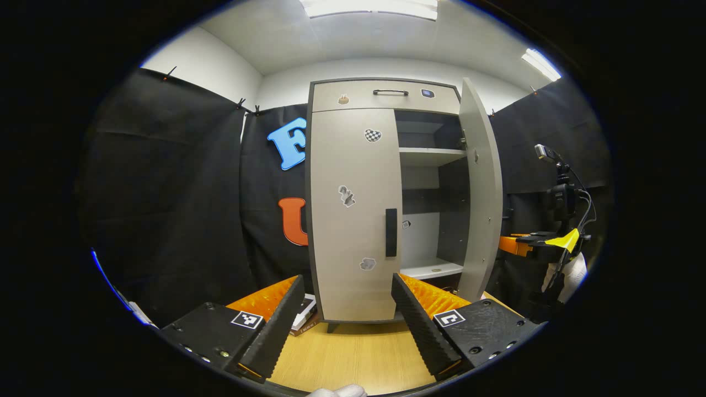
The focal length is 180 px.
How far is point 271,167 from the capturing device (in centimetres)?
96.3

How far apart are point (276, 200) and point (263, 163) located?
275mm

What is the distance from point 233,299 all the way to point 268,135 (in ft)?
3.76

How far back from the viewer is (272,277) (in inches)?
38.43

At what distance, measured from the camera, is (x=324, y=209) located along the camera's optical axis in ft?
1.54

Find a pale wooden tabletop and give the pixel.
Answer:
(353, 359)

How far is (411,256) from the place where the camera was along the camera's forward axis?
2.436 feet

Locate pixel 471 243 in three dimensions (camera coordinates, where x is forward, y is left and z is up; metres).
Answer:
(0.425, -0.360, -0.144)

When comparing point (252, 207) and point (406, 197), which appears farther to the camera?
point (252, 207)

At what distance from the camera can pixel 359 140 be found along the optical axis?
0.46m

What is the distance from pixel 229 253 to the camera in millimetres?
758

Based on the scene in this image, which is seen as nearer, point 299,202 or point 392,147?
point 392,147

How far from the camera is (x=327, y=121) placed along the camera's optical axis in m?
0.46

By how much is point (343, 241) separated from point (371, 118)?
402 millimetres

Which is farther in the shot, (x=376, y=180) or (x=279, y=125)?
(x=279, y=125)

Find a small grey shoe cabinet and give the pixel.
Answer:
(353, 210)

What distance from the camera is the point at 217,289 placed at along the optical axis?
0.61 meters

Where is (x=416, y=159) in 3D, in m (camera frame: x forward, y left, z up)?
(0.568, -0.227, 0.163)

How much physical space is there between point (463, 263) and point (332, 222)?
1.522 ft
